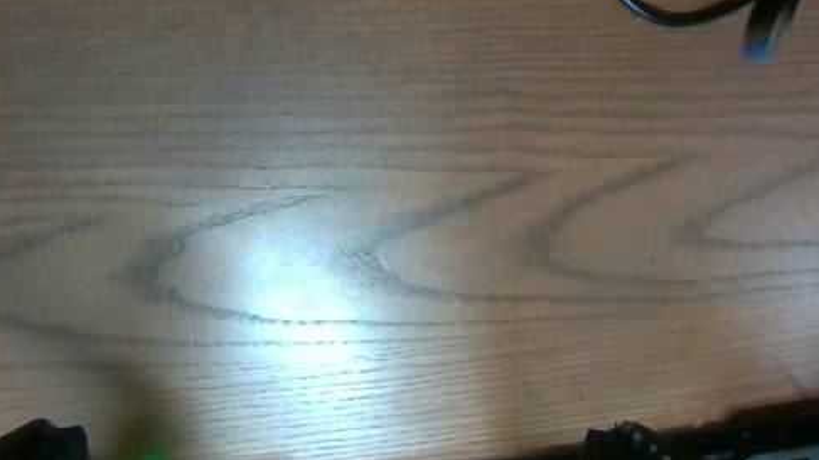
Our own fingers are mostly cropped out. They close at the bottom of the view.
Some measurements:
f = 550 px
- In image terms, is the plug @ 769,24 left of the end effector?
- no
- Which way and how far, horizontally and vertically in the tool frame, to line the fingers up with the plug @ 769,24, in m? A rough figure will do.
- right by 0.21 metres / up by 0.06 metres
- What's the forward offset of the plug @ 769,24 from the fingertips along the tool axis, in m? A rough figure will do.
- roughly 0.22 metres
